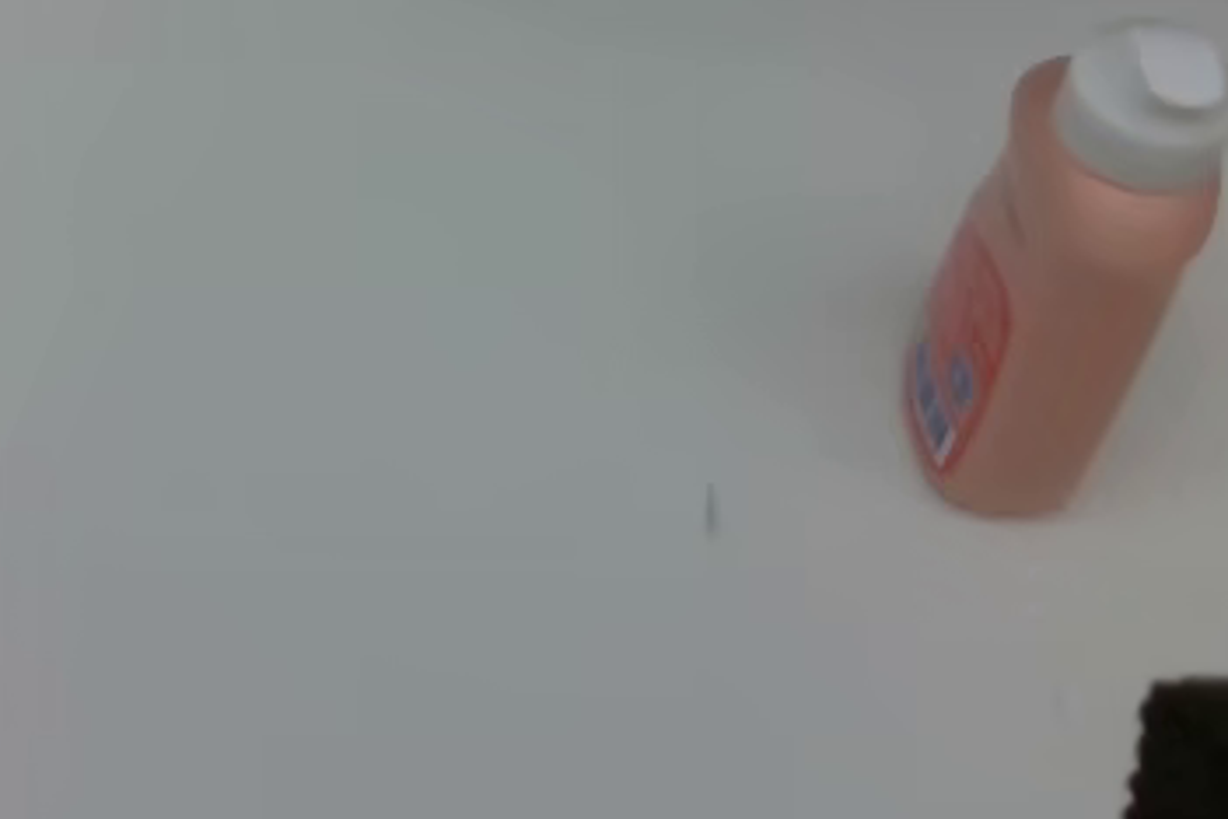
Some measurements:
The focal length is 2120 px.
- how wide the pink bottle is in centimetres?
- 3.8 cm
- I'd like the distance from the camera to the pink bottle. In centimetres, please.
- 34.2 cm
